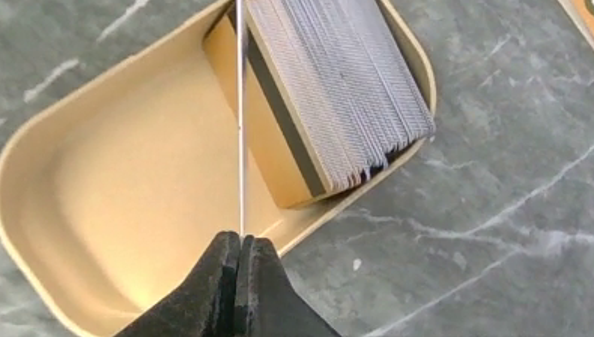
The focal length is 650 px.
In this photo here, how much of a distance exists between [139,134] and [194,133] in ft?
0.083

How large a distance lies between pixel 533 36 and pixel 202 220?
0.206 metres

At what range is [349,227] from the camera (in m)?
0.319

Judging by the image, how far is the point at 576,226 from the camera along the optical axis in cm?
35.1

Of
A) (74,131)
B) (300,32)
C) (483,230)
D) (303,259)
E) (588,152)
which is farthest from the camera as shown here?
(588,152)

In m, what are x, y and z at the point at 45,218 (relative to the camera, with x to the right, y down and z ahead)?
(-0.110, 0.022, 0.280)

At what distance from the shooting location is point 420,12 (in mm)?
344

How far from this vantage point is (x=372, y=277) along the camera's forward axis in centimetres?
31.9

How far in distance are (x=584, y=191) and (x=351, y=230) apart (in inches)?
5.25

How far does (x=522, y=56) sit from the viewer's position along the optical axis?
1.169 ft

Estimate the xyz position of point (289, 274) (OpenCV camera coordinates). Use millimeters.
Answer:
(-4, 50, 309)

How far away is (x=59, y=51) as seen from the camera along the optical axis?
0.968 feet

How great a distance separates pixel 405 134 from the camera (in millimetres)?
270

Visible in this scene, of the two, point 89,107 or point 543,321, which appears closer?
point 89,107

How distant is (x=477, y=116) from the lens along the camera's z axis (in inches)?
13.57

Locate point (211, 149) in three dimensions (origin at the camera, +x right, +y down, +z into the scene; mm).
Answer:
(-40, -9, 303)

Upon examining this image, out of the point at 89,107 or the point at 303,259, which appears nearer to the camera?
the point at 89,107

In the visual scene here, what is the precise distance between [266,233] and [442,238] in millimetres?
92

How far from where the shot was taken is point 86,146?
0.290m

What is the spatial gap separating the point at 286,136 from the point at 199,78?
63mm

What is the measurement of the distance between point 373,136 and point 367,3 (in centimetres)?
5.7

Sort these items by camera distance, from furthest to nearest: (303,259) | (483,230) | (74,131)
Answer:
1. (483,230)
2. (303,259)
3. (74,131)
